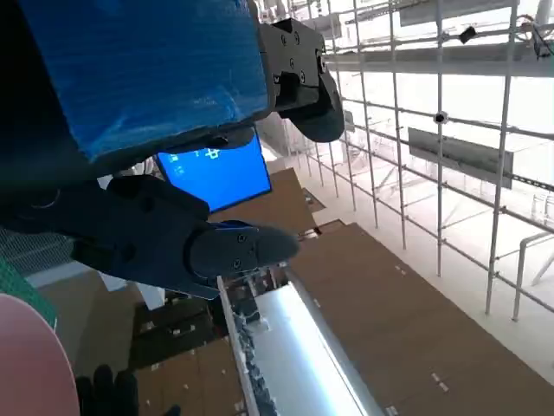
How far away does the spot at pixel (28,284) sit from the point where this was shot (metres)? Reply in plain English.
In camera coordinates, the spot at pixel (28,284) has a depth of 0.495 metres.
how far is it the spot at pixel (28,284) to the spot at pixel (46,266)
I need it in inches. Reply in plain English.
The distance from the spot at pixel (28,284) to the spot at pixel (46,266) is 26.4 inches.
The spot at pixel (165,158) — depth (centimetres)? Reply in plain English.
In camera coordinates, the spot at pixel (165,158) has a depth of 102.9 centimetres.
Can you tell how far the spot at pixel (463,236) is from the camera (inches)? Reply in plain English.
The distance between the lens and the spot at pixel (463,236) is 117.5 inches.
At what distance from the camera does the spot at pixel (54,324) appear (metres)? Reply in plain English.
The spot at pixel (54,324) sits 0.517 metres from the camera.
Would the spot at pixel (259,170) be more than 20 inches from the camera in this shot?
yes
